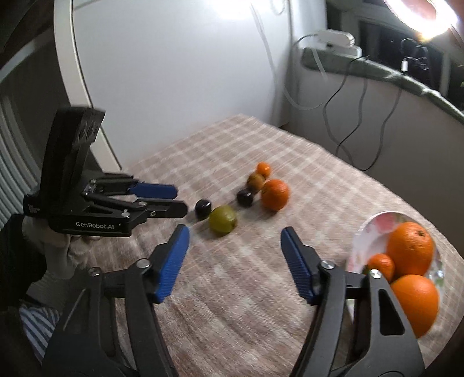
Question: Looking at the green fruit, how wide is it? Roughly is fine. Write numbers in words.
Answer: four centimetres

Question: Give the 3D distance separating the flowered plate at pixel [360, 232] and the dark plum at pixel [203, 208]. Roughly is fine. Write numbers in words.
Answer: nineteen centimetres

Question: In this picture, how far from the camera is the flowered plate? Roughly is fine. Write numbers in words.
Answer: fifteen centimetres

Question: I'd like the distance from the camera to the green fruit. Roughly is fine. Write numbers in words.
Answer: twenty centimetres

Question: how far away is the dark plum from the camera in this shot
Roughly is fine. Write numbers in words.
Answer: twenty-two centimetres

